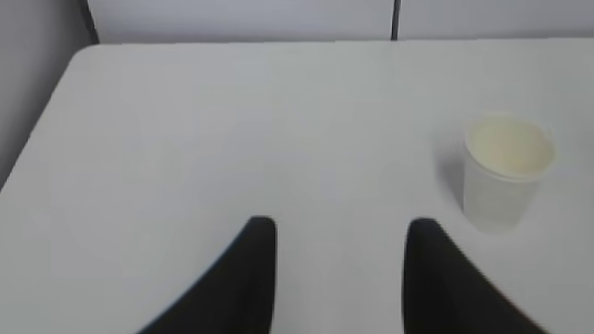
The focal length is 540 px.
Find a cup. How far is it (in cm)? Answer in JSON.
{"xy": [509, 150], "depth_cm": 42.7}
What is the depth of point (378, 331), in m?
0.38
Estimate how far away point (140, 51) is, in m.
0.62
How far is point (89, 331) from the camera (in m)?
0.37
